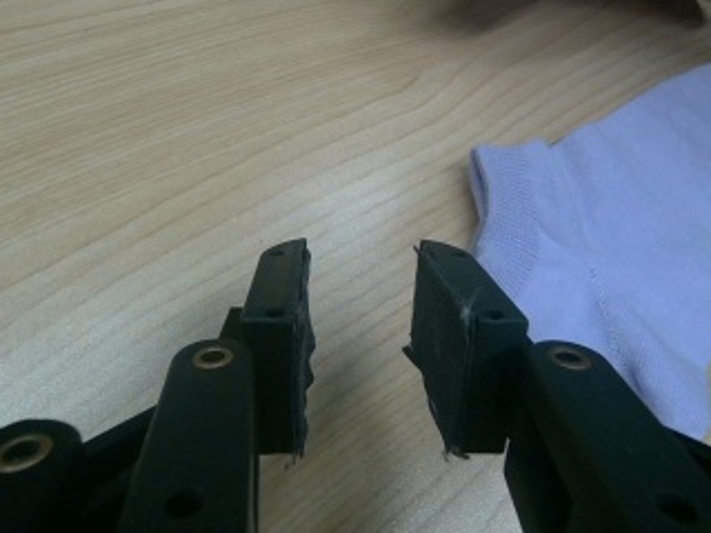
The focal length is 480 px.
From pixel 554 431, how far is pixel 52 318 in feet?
0.384

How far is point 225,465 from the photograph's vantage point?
0.052 metres

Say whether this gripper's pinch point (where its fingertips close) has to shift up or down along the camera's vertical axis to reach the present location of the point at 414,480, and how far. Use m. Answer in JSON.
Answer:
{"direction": "down", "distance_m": 0.045}

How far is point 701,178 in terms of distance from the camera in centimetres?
18.2

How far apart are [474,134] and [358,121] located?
0.042 meters

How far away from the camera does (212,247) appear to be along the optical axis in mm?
136

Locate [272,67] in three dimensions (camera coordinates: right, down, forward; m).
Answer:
(-0.031, -0.074, 0.176)

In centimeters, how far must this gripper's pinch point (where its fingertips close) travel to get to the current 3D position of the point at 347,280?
2.6

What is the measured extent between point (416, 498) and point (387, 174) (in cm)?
9.7

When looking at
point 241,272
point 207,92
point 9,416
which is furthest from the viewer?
point 207,92

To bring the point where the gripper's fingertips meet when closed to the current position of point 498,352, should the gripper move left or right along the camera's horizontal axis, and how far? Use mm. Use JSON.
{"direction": "right", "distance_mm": 21}

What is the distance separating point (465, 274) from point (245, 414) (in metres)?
0.047

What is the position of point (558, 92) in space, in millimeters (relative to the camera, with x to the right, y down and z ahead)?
(80, -69, 198)

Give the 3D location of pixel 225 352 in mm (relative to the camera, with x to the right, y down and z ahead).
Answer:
(-20, 13, 72)

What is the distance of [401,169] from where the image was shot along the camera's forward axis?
0.163 meters

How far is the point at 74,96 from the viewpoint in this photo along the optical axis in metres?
0.154

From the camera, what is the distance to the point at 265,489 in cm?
10.8

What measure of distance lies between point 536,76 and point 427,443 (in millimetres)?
155

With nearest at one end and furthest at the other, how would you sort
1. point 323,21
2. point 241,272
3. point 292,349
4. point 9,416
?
point 292,349, point 9,416, point 241,272, point 323,21

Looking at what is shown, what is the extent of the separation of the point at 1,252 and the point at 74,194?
26 mm

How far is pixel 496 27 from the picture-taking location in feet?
0.698

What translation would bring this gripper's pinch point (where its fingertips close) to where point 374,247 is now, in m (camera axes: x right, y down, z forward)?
(0.004, -0.012, 0.033)

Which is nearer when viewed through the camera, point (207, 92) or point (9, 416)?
point (9, 416)

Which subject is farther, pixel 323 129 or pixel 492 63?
pixel 492 63

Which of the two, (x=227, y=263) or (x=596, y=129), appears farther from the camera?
(x=596, y=129)

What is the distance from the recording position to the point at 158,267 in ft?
0.426

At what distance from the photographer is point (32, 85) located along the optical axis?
0.153 meters
